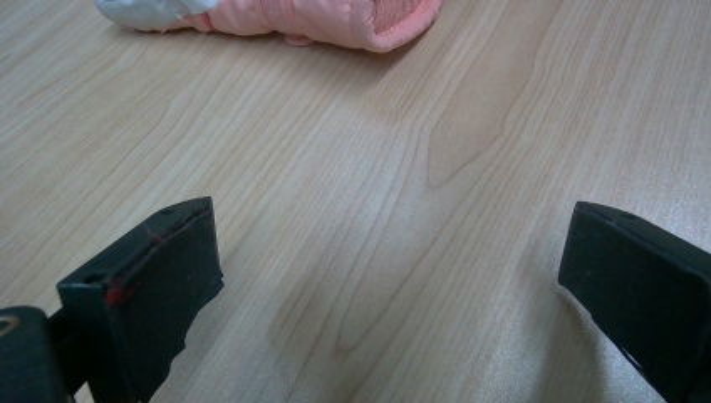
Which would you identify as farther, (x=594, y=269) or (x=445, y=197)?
(x=445, y=197)

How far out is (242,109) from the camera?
0.161 m

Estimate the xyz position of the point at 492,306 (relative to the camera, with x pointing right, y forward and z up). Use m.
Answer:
(0.038, 0.100, -0.029)

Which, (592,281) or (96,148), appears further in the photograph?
(96,148)

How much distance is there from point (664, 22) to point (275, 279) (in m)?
0.172

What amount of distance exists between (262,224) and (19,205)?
119 millimetres

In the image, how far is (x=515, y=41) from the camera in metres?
0.149

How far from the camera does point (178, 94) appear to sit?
0.176 metres

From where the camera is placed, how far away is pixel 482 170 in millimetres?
122

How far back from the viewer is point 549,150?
0.396 feet

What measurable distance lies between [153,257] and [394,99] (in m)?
0.108

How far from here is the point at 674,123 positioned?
116 mm

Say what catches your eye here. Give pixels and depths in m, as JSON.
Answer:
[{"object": "pink cuff", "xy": [336, 17], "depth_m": 0.139}]

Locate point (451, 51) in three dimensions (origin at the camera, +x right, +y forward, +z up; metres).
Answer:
(0.041, 0.153, 0.064)

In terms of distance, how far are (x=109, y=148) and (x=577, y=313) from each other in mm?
194

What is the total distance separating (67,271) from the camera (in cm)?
13.6

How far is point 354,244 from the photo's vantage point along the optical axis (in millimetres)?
118

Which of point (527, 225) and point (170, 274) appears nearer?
point (170, 274)
